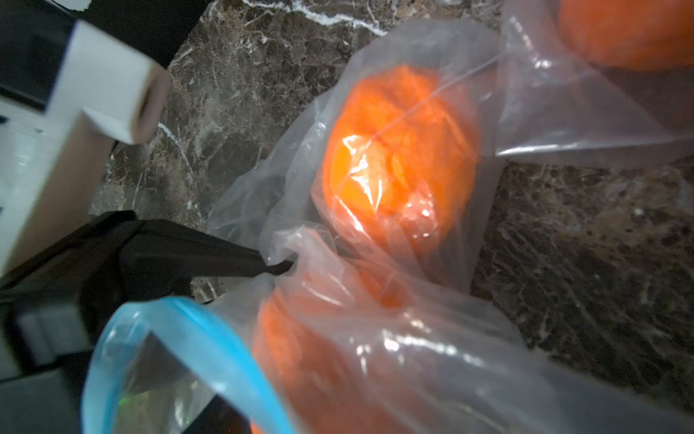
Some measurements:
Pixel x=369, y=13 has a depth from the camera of 7.1 inches.
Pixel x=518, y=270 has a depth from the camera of 4.5 inches.
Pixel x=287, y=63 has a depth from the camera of 8.2 inches.
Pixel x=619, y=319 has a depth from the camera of 3.9 inches.
